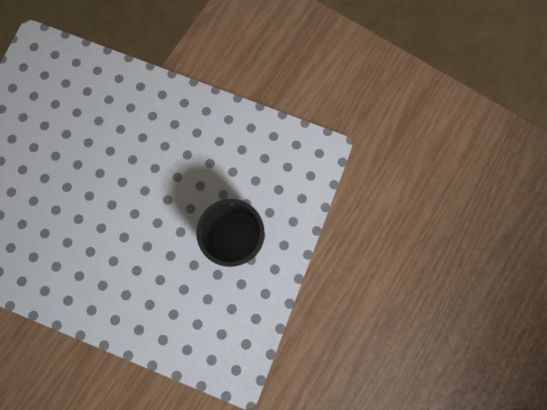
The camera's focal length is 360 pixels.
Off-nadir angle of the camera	8°
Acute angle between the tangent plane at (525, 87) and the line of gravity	90°
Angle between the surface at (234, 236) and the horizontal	0°
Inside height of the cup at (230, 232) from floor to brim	3.9 cm
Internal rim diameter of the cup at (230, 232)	4.5 cm
